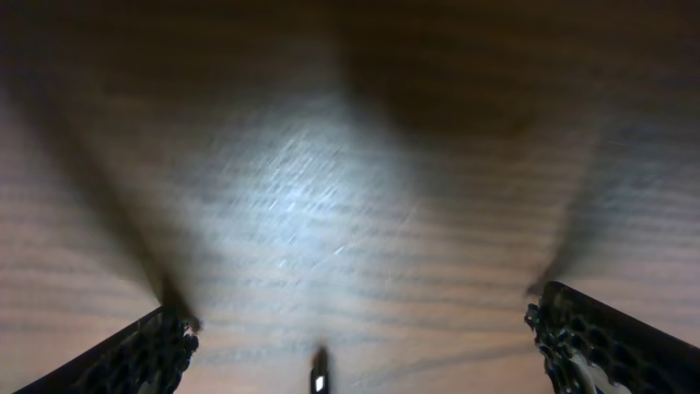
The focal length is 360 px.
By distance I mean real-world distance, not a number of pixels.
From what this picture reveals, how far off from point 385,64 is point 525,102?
0.026 metres

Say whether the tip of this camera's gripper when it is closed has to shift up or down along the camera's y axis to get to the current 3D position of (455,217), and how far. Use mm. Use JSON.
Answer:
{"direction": "up", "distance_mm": 30}

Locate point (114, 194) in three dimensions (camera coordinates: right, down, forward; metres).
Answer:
(-0.046, 0.000, 0.069)

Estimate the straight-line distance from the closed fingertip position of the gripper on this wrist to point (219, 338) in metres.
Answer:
0.039

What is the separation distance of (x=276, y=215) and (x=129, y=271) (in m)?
0.040

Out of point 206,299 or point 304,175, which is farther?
point 206,299

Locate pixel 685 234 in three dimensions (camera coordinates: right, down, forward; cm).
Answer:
(8.5, 1.0, 8.8)

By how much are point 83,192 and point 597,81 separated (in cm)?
9.7

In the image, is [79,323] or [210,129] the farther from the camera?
[79,323]

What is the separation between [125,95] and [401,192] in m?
0.053

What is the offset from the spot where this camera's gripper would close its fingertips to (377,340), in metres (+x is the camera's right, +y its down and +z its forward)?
(0.010, 0.011, 0.016)

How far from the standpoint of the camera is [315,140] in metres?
0.065

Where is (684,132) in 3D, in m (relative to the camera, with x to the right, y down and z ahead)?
(0.066, -0.012, 0.068)

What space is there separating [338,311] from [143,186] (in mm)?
59

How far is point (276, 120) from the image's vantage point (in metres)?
0.062

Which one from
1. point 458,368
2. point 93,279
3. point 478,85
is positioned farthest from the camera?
point 458,368

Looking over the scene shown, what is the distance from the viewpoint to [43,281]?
0.084 meters

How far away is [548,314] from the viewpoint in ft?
0.292

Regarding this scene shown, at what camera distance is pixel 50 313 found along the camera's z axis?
92mm

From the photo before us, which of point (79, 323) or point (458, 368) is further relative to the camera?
point (458, 368)

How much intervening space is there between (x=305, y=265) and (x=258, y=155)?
3.2 centimetres

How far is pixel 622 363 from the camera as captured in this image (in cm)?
6.6

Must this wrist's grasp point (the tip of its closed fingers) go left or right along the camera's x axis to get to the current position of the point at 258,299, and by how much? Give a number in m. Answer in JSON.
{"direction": "left", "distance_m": 0.023}

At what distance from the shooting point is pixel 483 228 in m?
0.082

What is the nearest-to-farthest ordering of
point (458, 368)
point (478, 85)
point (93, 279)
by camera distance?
point (478, 85), point (93, 279), point (458, 368)

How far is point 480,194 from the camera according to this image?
75 mm

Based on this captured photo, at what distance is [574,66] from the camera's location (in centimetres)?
5.8
